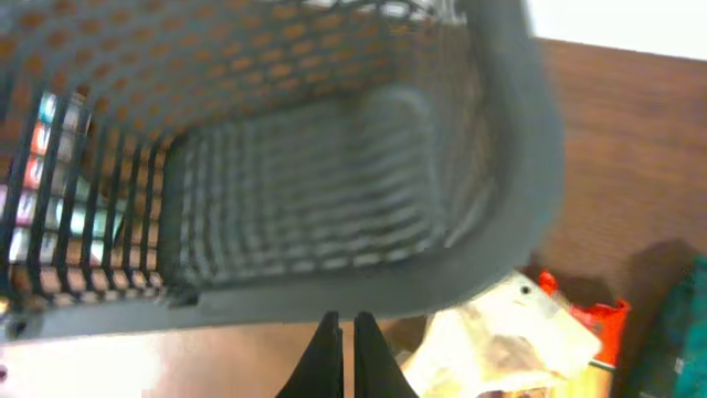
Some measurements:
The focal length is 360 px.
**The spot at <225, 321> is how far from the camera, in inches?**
5.9 in

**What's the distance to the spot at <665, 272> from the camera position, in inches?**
13.7 in

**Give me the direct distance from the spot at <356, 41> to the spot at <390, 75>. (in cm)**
6.5 cm

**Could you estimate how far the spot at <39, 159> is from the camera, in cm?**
33.9 cm

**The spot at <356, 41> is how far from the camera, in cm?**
38.3 cm

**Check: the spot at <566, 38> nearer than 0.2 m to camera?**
no

